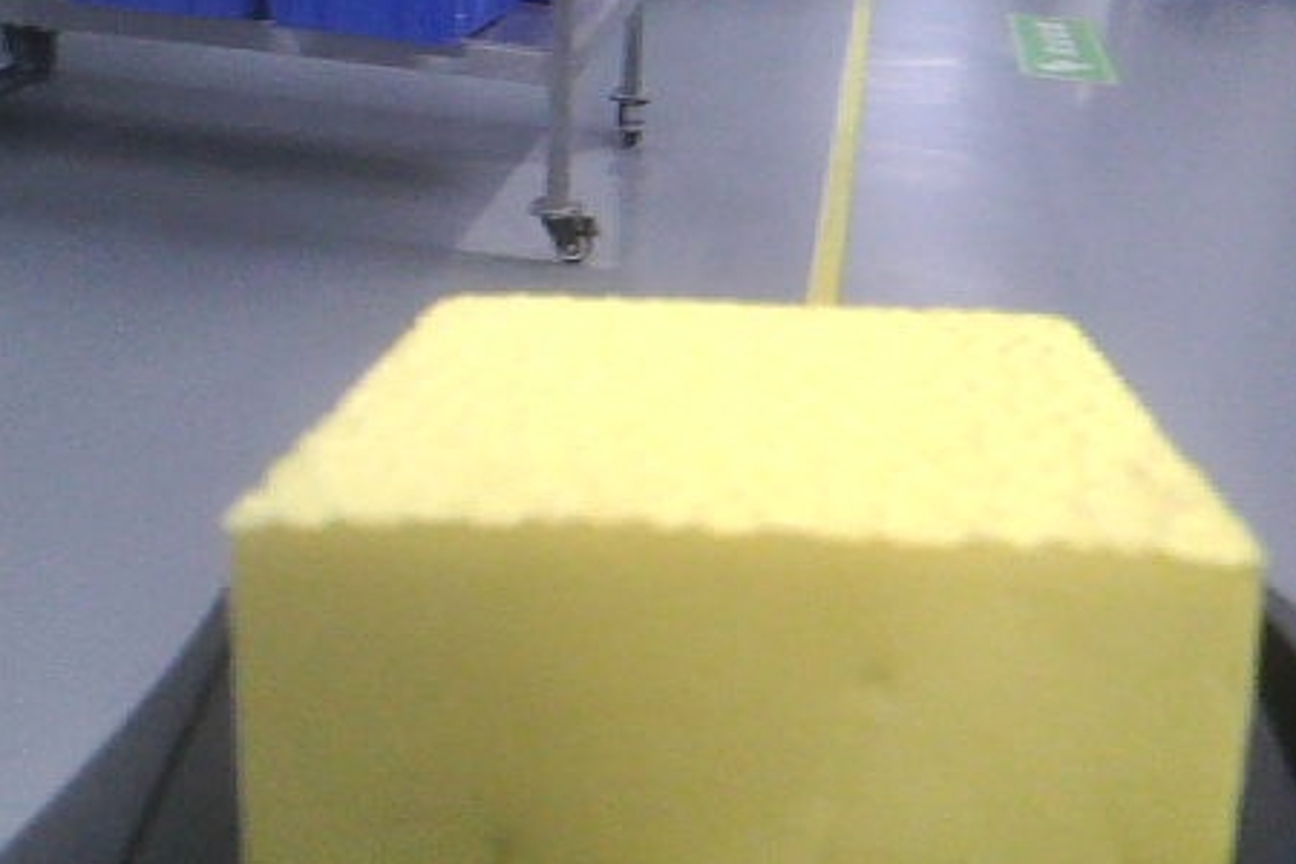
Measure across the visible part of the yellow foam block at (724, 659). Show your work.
Actual span ≈ 5.3 cm
Edge pixels: (234, 659), (1257, 659)
Span in the image = 1257 − 234 = 1023 px
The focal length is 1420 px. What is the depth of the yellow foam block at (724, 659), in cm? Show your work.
Distance from the camera = focal length × actual span / span in the image = 1420 × 5.3 / 1023 = 7.4 cm
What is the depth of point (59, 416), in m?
1.989
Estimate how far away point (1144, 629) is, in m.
0.073
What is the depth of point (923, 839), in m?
0.075
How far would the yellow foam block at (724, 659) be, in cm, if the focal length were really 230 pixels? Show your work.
Distance from the camera = focal length × actual span / span in the image = 230 × 5.3 / 1023 = 1.2 cm
